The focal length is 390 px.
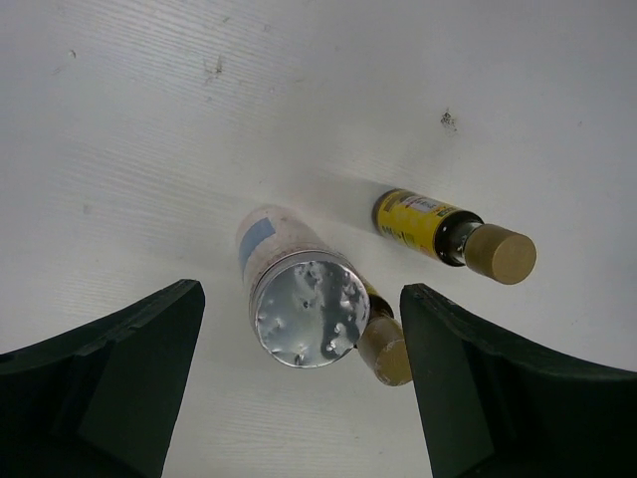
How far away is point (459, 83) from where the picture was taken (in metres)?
0.328

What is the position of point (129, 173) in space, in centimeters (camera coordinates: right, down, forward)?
(-13.5, -5.2, 28.3)

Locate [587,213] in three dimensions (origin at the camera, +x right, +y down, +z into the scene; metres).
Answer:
(0.279, -0.032, 0.393)

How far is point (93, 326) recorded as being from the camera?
9.3cm

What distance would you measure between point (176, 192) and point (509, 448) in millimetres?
274

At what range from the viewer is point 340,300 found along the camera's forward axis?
0.603 feet

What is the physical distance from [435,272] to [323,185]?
13.7 cm

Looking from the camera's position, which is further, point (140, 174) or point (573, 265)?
point (573, 265)

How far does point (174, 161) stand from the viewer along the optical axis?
0.289 m

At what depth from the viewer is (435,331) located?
112 millimetres

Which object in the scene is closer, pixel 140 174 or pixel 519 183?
pixel 140 174

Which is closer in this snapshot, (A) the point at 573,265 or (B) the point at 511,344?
(B) the point at 511,344

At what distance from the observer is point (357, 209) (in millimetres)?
332

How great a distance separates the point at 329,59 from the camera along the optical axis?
0.298 meters

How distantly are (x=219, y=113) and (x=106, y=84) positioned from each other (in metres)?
0.077

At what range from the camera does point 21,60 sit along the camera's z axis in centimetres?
25.2

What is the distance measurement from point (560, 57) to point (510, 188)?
123 mm

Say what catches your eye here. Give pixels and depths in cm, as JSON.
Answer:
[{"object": "silver lid", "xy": [309, 314], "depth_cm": 18.2}]
